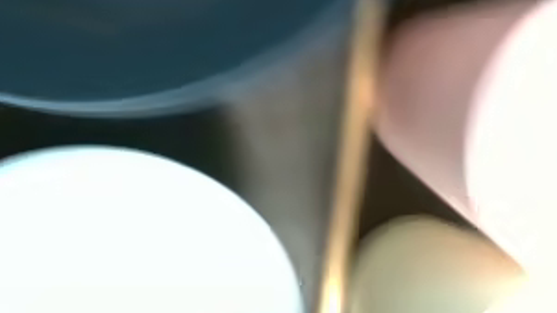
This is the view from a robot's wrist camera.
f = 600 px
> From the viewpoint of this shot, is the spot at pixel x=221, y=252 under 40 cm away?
yep
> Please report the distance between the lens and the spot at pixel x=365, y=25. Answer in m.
0.221 m
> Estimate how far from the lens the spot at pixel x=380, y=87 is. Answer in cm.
22.7 cm
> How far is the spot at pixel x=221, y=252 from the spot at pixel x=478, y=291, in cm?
8.4 cm
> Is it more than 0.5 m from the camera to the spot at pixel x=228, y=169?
nope
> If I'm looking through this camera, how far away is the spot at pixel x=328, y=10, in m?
0.165 m
